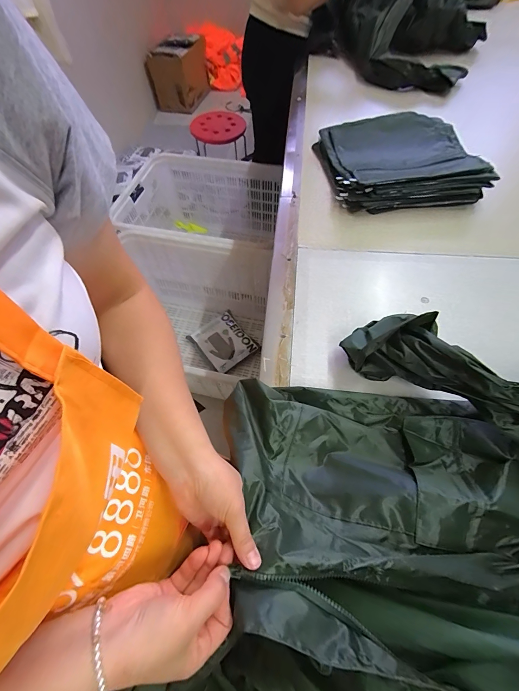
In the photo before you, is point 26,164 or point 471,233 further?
point 471,233

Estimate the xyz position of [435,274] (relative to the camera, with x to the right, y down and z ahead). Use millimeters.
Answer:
(332, -135, 573)

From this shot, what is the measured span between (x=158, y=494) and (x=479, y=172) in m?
0.818

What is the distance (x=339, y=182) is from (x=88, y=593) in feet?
2.580

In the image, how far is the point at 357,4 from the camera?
3.430ft

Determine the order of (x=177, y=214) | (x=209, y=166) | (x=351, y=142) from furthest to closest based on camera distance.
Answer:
(x=177, y=214), (x=209, y=166), (x=351, y=142)

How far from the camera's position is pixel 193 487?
0.934 feet

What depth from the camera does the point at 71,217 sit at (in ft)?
0.642

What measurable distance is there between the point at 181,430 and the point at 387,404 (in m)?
0.304

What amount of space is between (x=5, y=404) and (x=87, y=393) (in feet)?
0.140

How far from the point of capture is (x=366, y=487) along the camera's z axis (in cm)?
36.0

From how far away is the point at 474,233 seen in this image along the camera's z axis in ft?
2.049

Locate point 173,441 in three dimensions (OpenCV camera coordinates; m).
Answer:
(-0.082, 0.092, 0.290)

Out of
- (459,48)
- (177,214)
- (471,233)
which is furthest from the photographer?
(177,214)

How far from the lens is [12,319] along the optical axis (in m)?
0.140

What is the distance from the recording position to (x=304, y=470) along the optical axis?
0.390 m

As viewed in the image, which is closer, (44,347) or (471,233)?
(44,347)

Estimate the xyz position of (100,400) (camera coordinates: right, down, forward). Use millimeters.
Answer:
(-104, 36, 197)

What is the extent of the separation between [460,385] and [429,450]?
98 mm

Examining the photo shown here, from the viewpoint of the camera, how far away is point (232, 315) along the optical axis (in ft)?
4.721

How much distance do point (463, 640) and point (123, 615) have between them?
307mm

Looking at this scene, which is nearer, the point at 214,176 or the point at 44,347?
the point at 44,347

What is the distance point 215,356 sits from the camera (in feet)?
4.399
